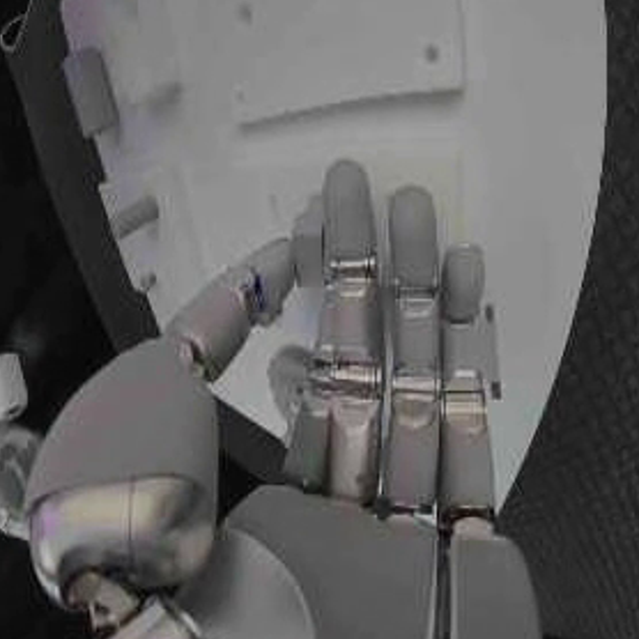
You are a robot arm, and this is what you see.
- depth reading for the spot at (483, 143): 9.8 cm.
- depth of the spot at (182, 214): 19.9 cm.
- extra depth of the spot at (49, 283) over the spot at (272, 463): 19.5 cm.
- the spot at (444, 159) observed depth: 10.4 cm.
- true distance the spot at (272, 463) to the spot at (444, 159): 31.9 cm.
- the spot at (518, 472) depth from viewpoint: 15.7 cm.
